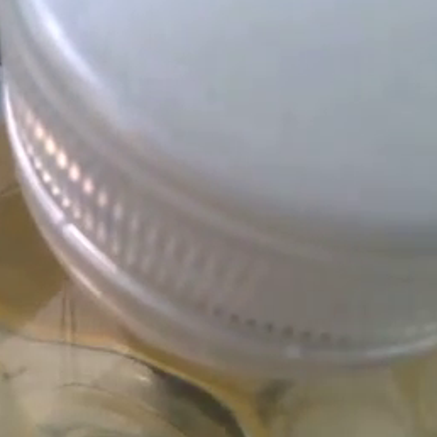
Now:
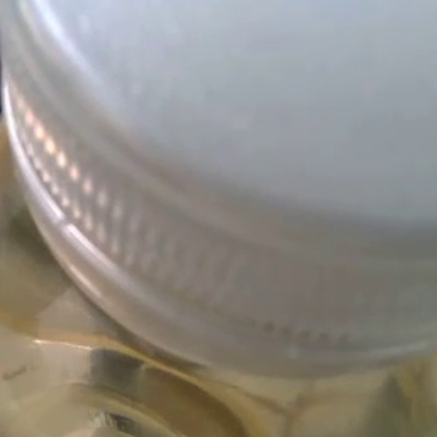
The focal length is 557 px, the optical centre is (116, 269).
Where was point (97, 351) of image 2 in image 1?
moved
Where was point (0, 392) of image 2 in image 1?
moved
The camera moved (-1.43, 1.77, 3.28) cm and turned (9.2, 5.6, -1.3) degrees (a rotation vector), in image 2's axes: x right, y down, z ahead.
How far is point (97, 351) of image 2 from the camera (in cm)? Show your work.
In image 1: it moved, so can't triangulate
Depth ≈ 7.2 cm
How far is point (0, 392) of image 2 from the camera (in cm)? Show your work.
In image 1: it moved, so can't triangulate
Depth ≈ 7.5 cm
